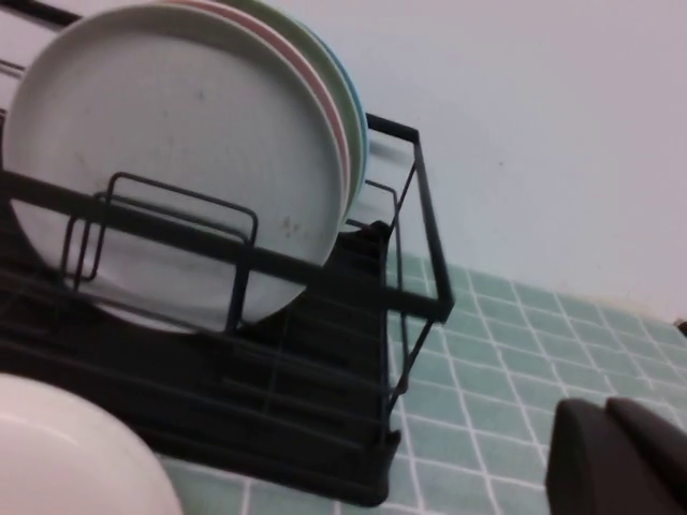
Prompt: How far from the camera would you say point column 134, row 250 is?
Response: 14.7 in

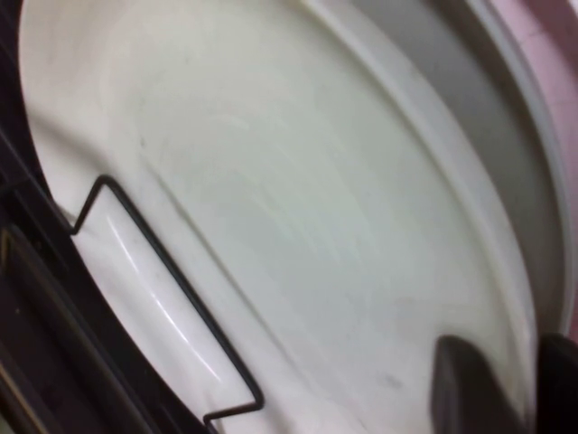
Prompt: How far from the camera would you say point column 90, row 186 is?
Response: 8.3 in

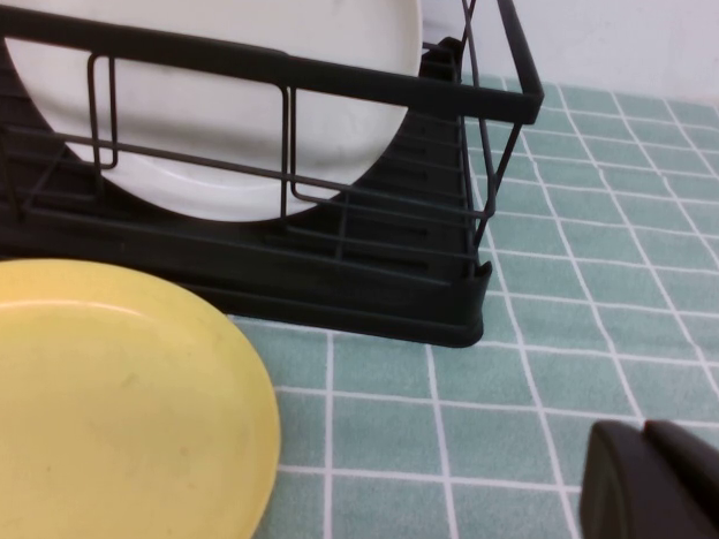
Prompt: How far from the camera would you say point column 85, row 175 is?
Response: 15.6 in

